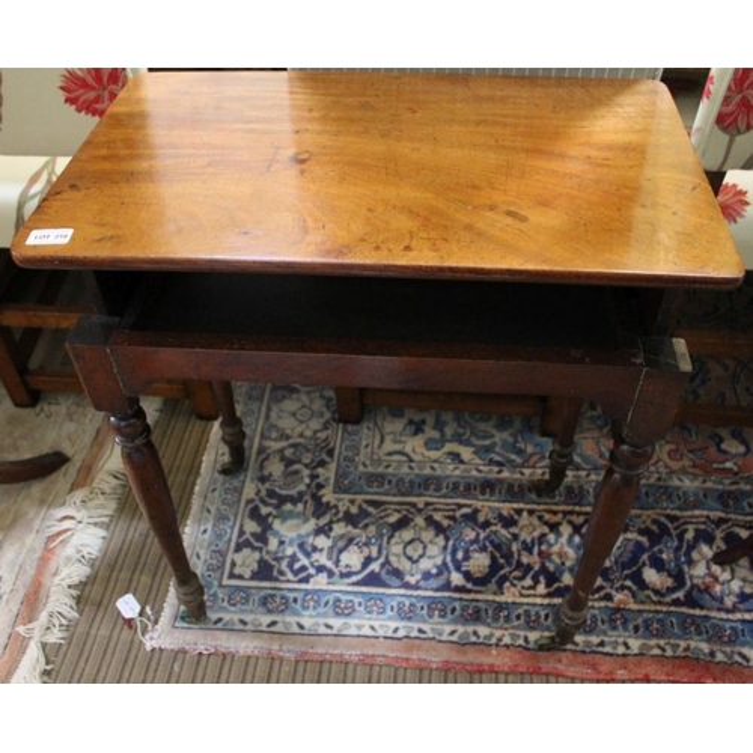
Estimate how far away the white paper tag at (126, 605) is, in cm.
116.1
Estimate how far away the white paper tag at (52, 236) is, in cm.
70.9
